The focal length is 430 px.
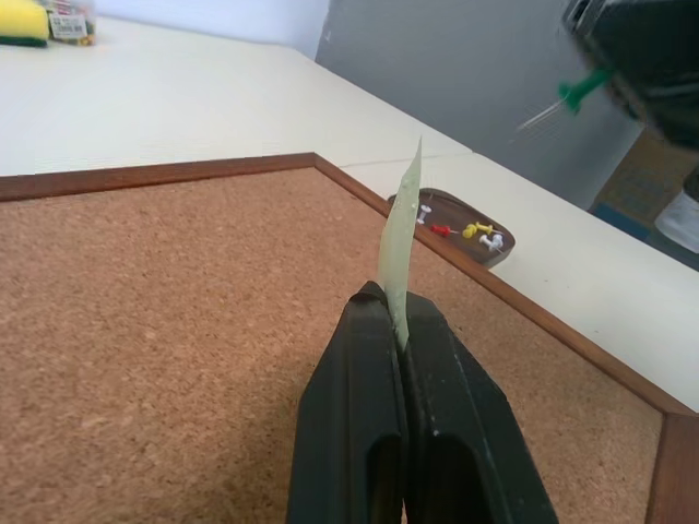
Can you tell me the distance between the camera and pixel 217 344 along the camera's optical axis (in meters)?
0.151

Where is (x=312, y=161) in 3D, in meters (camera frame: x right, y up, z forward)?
(-0.029, 0.078, 0.320)

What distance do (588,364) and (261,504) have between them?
0.591ft

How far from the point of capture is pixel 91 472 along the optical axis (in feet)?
0.345

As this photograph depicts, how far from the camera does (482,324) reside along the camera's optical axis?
0.218 meters

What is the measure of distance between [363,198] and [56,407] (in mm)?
219

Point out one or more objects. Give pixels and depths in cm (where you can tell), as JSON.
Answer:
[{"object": "tray", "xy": [493, 250], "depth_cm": 30.3}, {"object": "green pushpin", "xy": [573, 91]}]

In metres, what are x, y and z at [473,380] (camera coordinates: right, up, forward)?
(0.019, -0.018, 0.066)

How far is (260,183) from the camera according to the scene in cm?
26.5

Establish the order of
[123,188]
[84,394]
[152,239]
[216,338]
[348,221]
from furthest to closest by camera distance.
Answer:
[348,221]
[123,188]
[152,239]
[216,338]
[84,394]

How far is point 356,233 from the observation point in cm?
25.3

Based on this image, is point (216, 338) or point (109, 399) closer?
point (109, 399)

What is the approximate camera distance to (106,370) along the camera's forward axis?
0.421 feet

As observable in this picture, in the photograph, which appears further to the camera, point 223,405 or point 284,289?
point 284,289

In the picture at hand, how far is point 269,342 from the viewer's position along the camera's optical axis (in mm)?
160

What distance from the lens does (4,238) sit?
0.520 feet

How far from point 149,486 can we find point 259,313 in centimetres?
7.5

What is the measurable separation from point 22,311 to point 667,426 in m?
0.266
